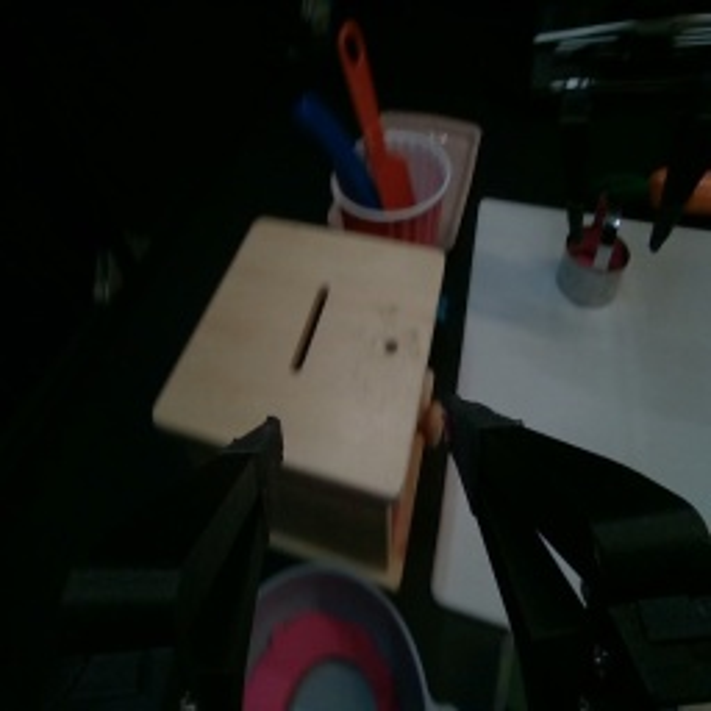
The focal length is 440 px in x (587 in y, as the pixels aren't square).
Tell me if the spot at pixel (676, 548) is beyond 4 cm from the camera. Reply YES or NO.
YES.
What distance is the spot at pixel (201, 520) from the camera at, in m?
Maybe 0.084 m.
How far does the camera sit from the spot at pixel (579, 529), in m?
Approximately 0.076 m.
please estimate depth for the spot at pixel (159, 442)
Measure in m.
The camera is 0.357 m from the spot at pixel (159, 442).
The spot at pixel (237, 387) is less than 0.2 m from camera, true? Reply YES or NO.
NO.
